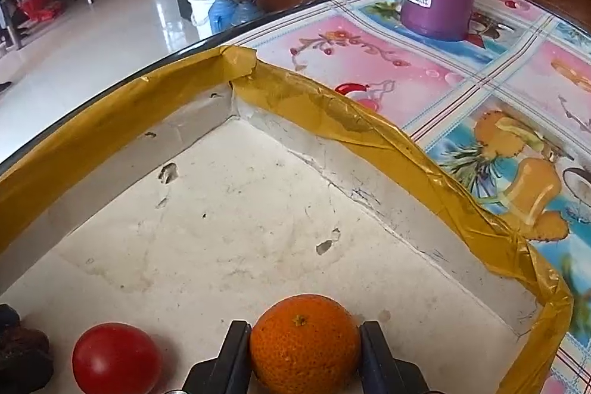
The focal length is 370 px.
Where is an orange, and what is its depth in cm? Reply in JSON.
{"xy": [304, 343], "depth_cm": 10.1}
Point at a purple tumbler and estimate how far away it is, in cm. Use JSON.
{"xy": [440, 9], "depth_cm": 23.8}
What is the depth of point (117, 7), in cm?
233.1
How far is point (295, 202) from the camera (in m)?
0.16
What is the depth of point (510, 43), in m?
0.27
